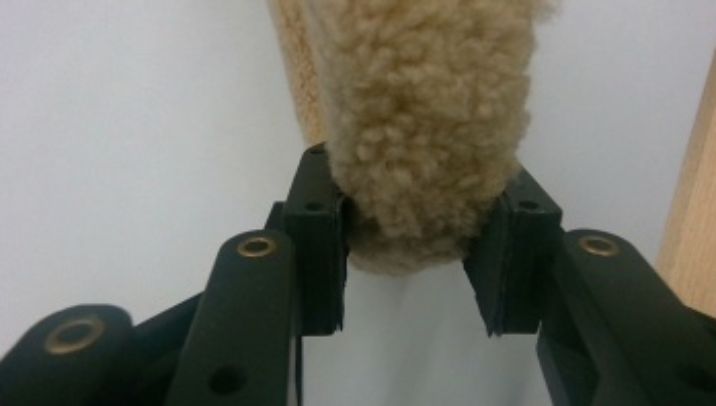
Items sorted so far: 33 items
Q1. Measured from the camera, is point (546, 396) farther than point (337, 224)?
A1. yes

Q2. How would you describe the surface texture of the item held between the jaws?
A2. Fluffy, curly pile

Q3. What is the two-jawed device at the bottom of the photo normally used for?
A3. Grasping and holding objects

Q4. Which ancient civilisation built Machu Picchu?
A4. Machu Picchu was built by the Inca civilisation.

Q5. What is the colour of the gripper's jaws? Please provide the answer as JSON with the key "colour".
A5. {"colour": "black"}

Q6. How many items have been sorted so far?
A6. A total of 33 items have been sorted so far.

